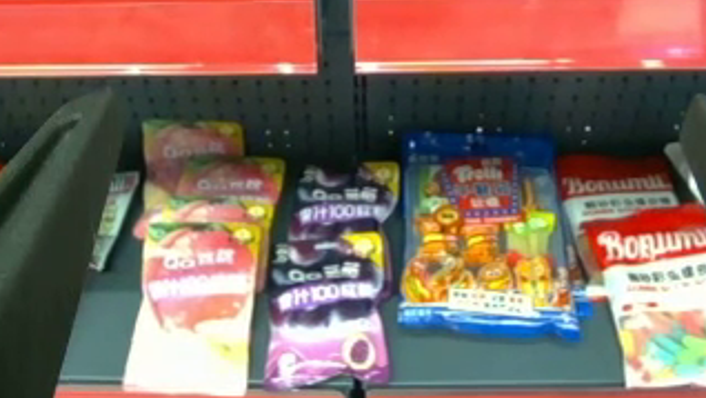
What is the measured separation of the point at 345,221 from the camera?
73.7 cm

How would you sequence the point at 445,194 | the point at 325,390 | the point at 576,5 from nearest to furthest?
the point at 576,5 → the point at 325,390 → the point at 445,194

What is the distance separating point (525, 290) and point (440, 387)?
115mm

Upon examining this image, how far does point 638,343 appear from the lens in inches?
25.48

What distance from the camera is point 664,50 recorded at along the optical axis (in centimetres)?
34.2

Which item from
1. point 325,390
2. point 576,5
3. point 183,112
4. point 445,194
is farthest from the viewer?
point 183,112

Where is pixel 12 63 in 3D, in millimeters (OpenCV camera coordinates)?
(-168, -67, 357)

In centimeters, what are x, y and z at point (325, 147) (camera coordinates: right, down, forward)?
(-2.9, -5.7, 81.8)

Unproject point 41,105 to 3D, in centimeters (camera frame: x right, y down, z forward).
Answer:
(-34.5, -10.4, 80.6)

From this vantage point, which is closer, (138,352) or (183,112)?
(138,352)

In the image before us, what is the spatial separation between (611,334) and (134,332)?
43.3 centimetres

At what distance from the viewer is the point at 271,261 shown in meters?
0.715

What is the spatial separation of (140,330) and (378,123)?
32.3cm

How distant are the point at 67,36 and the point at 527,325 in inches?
18.02

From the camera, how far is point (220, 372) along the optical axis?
642mm

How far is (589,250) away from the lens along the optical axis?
68.9 centimetres

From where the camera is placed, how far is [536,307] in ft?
2.131

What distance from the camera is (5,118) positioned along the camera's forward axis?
822 millimetres

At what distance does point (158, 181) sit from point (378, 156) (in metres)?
0.243

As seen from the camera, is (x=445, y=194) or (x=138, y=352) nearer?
(x=138, y=352)

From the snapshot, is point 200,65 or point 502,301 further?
point 502,301

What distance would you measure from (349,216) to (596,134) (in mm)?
290

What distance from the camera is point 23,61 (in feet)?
1.170
